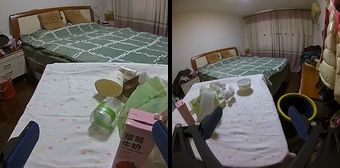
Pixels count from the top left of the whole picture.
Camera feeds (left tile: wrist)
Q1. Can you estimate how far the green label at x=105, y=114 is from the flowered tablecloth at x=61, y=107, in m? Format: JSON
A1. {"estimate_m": 0.146}

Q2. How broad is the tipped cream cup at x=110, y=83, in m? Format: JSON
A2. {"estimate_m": 0.091}

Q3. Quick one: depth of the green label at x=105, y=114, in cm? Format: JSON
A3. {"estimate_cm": 29.3}

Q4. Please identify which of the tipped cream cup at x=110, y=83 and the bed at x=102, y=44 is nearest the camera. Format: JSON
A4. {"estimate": "tipped cream cup"}

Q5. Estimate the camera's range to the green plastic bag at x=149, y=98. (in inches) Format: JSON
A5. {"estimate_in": 10.5}

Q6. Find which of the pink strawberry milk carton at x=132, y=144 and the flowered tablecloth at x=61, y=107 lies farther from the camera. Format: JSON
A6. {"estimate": "flowered tablecloth"}

